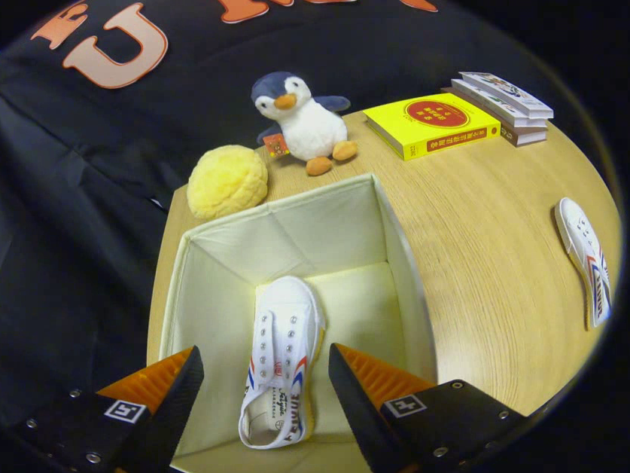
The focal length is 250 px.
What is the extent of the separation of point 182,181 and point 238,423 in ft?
2.757

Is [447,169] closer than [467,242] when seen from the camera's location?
No

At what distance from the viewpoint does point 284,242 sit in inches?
9.70

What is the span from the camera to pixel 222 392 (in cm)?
19.5

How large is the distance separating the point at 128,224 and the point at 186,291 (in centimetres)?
73.1

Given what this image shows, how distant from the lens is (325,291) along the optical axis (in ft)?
0.986

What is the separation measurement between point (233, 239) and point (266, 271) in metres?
0.078

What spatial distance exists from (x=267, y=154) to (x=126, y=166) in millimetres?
523

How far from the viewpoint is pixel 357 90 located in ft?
1.817

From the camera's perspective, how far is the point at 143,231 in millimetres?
739

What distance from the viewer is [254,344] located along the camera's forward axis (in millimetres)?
257

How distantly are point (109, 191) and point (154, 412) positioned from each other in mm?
888

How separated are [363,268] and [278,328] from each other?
0.131 metres

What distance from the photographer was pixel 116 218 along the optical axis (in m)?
0.654

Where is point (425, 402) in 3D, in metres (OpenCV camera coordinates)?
(0.048, 0.070, 0.067)

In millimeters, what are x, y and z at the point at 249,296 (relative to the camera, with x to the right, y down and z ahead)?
(-82, 88, 298)

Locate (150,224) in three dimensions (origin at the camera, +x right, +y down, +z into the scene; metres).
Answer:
(-0.599, -0.059, 0.762)

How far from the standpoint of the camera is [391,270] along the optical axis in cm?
28.3

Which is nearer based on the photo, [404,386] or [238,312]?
[404,386]

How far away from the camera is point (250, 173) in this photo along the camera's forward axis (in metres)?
0.387

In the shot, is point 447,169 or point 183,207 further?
point 183,207

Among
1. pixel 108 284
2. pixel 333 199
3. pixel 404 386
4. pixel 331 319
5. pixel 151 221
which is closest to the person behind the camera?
pixel 404 386

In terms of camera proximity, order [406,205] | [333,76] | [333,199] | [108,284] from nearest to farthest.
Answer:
[333,199], [406,205], [333,76], [108,284]
